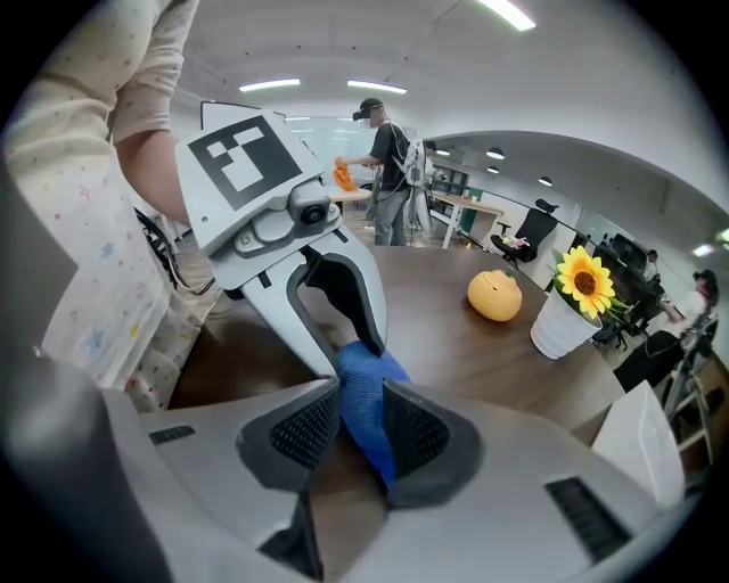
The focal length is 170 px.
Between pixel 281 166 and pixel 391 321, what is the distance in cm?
22.2

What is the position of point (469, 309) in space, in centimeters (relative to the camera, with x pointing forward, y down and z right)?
(28.7, 2.4, 19.5)

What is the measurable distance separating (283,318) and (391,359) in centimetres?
9.6

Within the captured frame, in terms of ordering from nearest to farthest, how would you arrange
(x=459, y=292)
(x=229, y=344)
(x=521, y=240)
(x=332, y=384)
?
1. (x=332, y=384)
2. (x=229, y=344)
3. (x=459, y=292)
4. (x=521, y=240)

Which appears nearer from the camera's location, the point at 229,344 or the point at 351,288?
the point at 351,288

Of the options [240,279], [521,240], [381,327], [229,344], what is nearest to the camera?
[240,279]

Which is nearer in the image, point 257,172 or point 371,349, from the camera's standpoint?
point 257,172

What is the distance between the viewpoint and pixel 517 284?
38.8cm

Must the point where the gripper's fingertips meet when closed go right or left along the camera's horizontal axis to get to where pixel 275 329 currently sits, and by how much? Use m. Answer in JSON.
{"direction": "left", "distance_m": 0.058}

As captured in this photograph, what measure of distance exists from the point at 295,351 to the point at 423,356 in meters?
0.157

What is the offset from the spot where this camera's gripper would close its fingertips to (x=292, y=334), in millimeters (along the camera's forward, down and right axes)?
(13, -25, -46)

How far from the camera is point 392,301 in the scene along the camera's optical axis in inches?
11.24

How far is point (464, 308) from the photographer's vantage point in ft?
0.945

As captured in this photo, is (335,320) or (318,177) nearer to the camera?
(318,177)

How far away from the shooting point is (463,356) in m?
0.207

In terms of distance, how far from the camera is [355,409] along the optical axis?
4.27 inches

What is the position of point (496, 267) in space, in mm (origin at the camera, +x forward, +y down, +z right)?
(458, -92, 414)

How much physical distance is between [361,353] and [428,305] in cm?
18.3

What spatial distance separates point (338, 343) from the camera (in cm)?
21.2

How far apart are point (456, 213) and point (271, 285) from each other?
2742 millimetres

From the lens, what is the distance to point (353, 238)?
147mm

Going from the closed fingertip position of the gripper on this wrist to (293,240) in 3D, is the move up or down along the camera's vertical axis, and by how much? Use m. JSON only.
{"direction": "up", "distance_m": 0.097}

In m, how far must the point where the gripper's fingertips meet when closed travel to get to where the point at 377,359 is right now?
0.040

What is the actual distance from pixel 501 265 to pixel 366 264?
1.833ft

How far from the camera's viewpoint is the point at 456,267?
0.415m

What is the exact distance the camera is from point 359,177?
371.7 centimetres

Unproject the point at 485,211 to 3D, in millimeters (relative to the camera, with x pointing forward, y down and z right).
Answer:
(2108, -1277, 1829)
